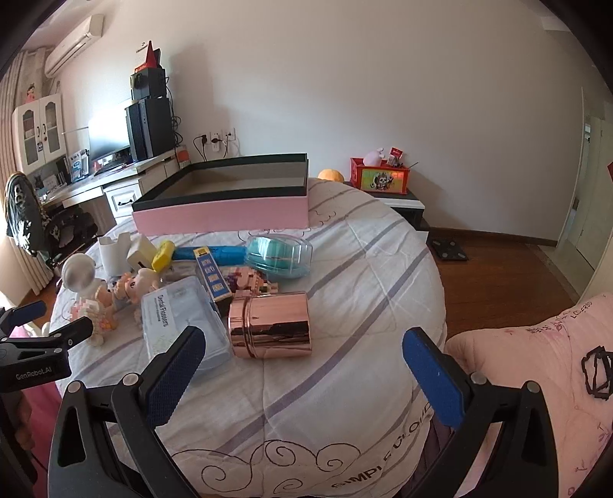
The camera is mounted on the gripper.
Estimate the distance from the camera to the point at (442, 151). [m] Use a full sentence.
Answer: The camera depth at the point at (442, 151) is 1.301 meters.
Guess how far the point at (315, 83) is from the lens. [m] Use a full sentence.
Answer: The camera depth at the point at (315, 83) is 1.124 meters.
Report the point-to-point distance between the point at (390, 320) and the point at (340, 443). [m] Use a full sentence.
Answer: The actual distance between the point at (390, 320) and the point at (340, 443) is close to 0.109 meters.
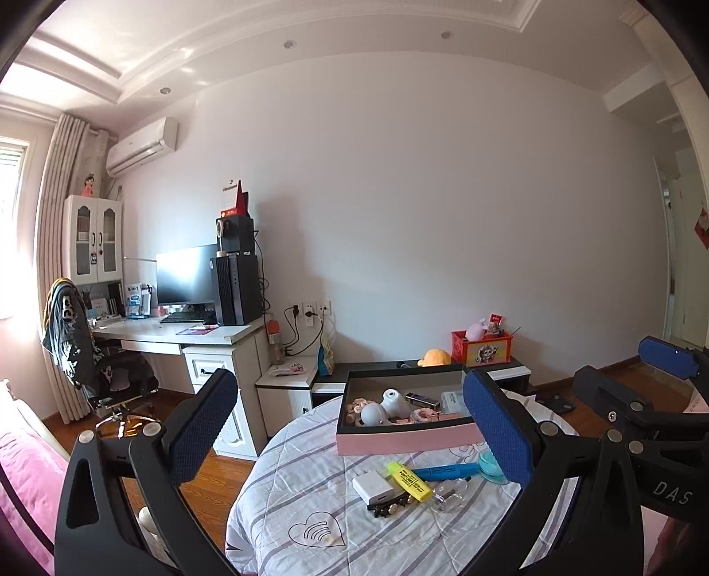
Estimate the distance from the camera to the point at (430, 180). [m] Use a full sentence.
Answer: The camera depth at the point at (430, 180) is 1.540 meters.
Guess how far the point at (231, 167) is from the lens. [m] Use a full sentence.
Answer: The camera depth at the point at (231, 167) is 1.633 meters.
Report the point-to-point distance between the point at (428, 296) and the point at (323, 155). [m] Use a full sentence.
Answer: The actual distance between the point at (428, 296) and the point at (323, 155) is close to 1.097 meters.
